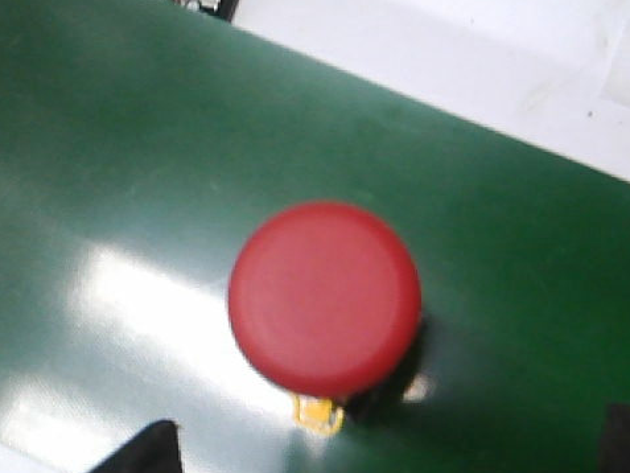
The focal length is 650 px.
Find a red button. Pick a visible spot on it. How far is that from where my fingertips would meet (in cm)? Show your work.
Where the fingertips would meet: pixel (402, 464), depth ≈ 11.7 cm
Red button: pixel (324, 288), depth ≈ 11.7 cm
Forward = object depth − fingertip depth = 11.7 − 11.7 = 0.0 cm
Right of the fingertips ≈ -1.4 cm
Down from the fingertips ≈ -3.1 cm
Total distance = √(forward² + right² + down²) = √(0.0² + (-1.4)² + (-3.1)²) = 3.4 cm
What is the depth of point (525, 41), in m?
0.29
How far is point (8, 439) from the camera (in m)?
0.20
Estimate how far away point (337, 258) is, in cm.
11.8
